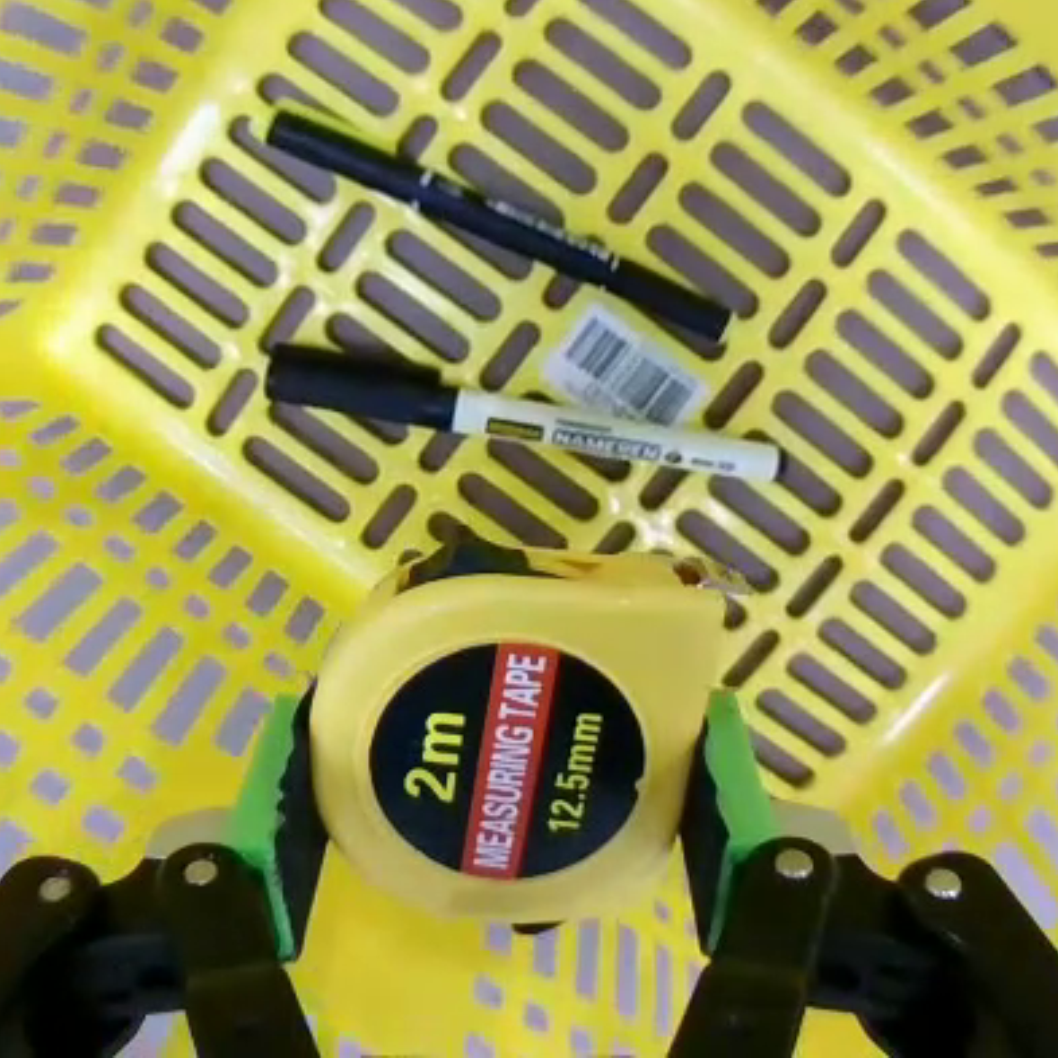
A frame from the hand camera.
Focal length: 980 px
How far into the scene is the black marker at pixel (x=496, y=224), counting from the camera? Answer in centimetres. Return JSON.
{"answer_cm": 24.1}
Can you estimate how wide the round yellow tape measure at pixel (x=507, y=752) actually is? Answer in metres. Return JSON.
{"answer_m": 0.054}
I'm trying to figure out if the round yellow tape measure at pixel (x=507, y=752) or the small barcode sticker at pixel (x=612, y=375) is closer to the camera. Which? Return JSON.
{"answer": "round yellow tape measure"}
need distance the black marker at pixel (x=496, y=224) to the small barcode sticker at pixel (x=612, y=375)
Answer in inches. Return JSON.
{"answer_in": 2.0}
